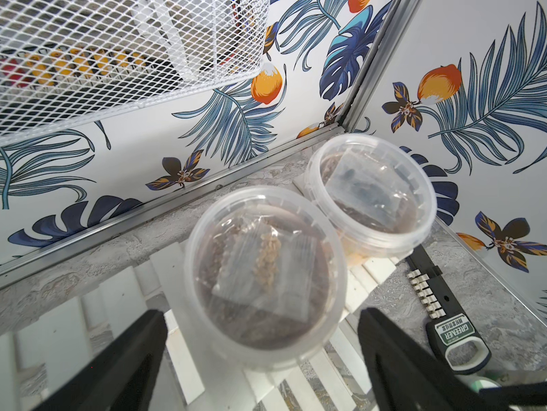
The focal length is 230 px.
Pixel [64, 267] lies at roughly 38.3 centimeters from the camera.
Pixel [437, 49] has a depth from the camera of 48.4 centimeters.
Pixel [467, 184] has a depth from the camera of 55.1 centimeters.
In the depth comparison of pixel [55, 316] and pixel [281, 114], the closer one is pixel [55, 316].
The real-world distance between pixel [281, 114] and pixel [467, 184] is approximately 45.8 centimeters.
The distance from the camera to pixel [442, 44] comes out to 47.4 centimeters.
